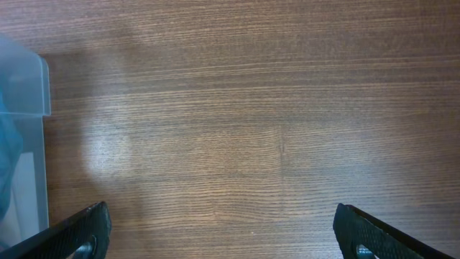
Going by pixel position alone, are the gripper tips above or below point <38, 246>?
above
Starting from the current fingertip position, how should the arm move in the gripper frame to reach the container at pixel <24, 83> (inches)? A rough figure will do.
left 8 in / up 1 in / forward 6 in
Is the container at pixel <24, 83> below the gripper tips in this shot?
no
